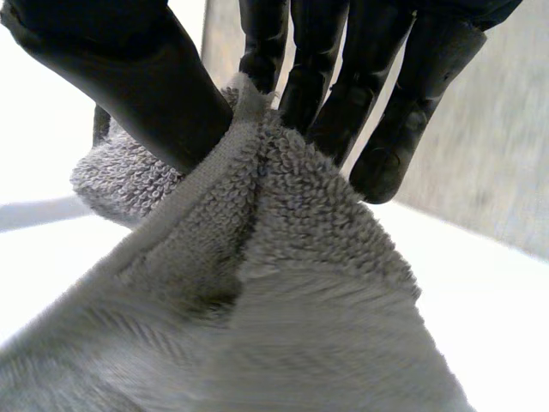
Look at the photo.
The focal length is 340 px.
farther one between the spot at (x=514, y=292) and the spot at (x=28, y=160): The spot at (x=28, y=160).
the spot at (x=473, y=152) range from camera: 0.617 meters.
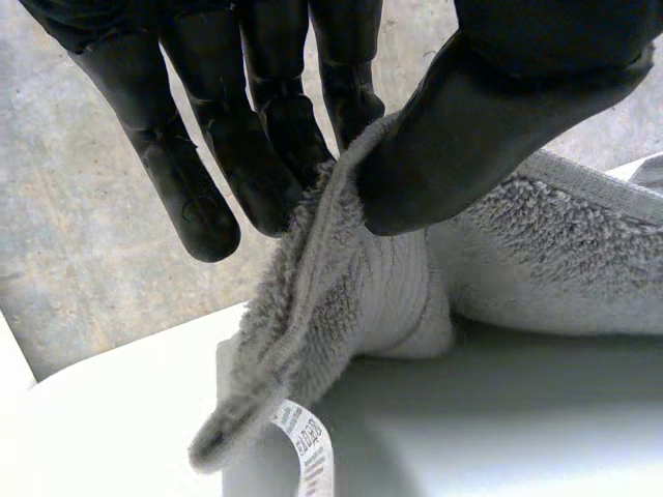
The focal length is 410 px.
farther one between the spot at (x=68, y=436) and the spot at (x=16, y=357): The spot at (x=16, y=357).
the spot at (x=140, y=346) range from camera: 0.534 meters.
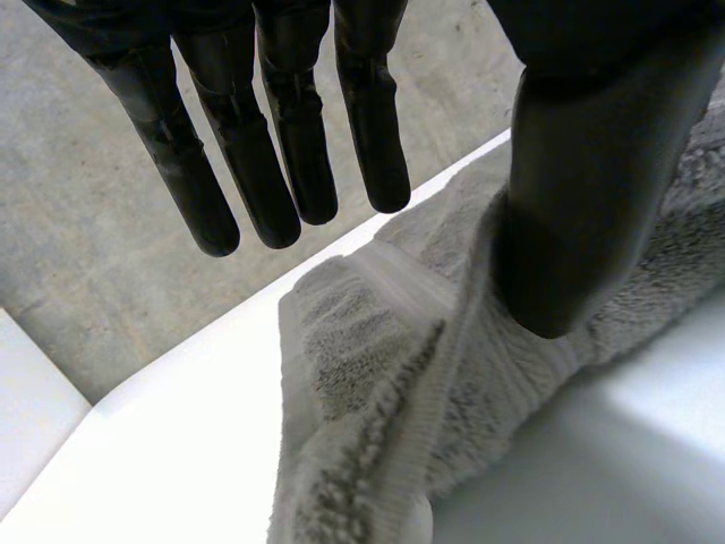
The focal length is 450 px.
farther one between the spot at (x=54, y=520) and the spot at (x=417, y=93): The spot at (x=417, y=93).
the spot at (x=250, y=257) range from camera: 0.582 meters.
